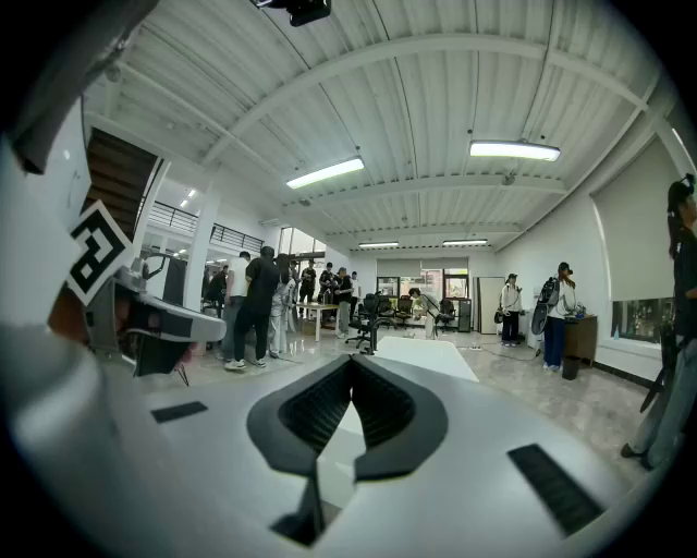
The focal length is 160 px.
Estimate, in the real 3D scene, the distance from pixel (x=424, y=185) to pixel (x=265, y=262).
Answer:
2.6 meters
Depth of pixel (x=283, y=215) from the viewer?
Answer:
3.5 meters
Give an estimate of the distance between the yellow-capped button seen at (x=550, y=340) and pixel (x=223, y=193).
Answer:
This image doesn't seem to have a yellow-capped button in it.
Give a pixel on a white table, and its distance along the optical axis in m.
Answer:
(x=431, y=355), 1.2 meters
